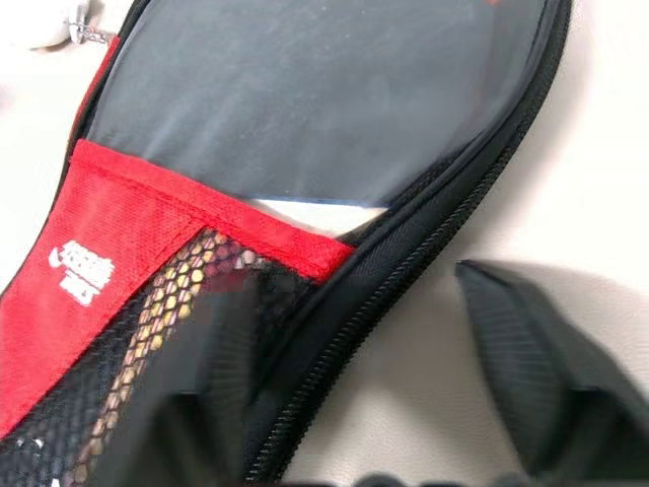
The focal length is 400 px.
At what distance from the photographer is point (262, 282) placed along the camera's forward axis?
0.10 m

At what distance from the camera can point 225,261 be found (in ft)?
0.37

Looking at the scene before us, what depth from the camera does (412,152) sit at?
10.4 cm

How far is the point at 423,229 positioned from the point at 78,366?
10.9 centimetres

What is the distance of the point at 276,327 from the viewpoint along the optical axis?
0.09 metres

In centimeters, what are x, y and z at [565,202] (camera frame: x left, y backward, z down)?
(-6.2, -10.1, -1.1)

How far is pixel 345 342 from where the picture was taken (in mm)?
90

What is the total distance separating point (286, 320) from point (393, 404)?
3.5 centimetres

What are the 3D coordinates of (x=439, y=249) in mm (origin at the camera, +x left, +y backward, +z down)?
(-29, -96, 1)

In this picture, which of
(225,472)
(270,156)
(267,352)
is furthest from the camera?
(270,156)

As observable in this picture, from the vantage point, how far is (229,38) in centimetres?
15.2

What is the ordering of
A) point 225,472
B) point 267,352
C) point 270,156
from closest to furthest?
point 225,472, point 267,352, point 270,156

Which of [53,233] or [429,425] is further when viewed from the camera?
[53,233]

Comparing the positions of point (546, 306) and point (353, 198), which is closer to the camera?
point (546, 306)

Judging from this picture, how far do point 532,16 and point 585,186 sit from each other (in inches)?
1.94

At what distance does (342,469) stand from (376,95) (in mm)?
101

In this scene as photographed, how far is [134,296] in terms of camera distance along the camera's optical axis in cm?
12.4

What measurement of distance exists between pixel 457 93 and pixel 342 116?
3.3 centimetres

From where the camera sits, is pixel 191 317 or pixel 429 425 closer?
pixel 191 317

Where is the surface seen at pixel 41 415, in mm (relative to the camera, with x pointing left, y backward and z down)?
(83, -118, 51)

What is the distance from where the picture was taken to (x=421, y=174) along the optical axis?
0.329 feet

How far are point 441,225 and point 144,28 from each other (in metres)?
0.16

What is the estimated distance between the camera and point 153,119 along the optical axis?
0.499 feet
